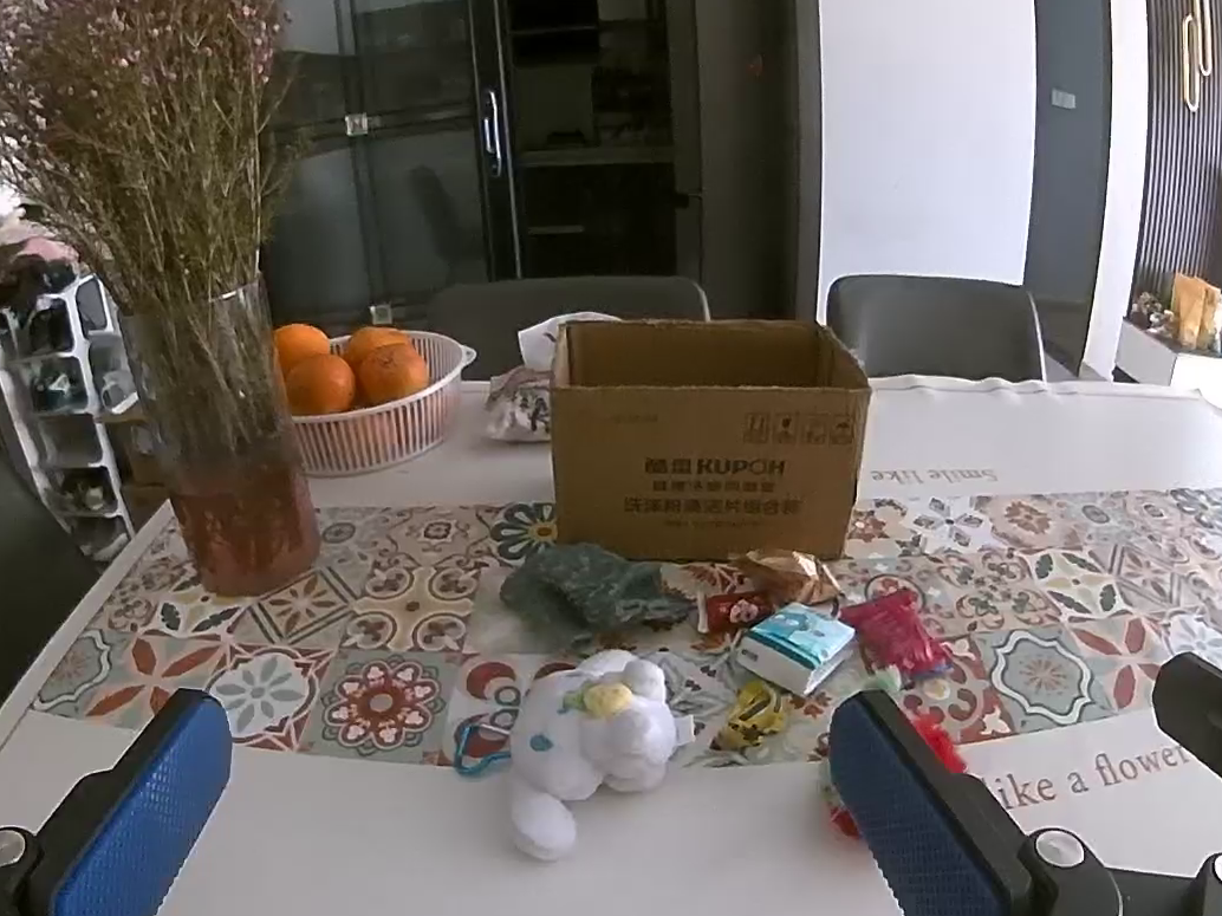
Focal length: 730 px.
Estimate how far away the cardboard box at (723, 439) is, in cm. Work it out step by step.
Physical span ≈ 22.9 cm
Edge pixels: (552, 441), (863, 439)
Span in pixels = √((863 - 552)² + (441 - 439)²) = 311 px
Depth = focal length × physical span / span in pixels = 730 × 22.9 / 311 = 53.8 cm
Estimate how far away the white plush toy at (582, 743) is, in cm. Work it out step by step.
Physical span ≈ 10.5 cm
Edge pixels: (510, 798), (664, 681)
Span in pixels = √((664 - 510)² + (798 - 681)²) = 193 px
Depth = focal length × physical span / span in pixels = 730 × 10.5 / 193 = 39.7 cm
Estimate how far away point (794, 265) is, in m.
1.613
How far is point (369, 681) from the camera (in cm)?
48.2
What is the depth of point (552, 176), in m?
1.828
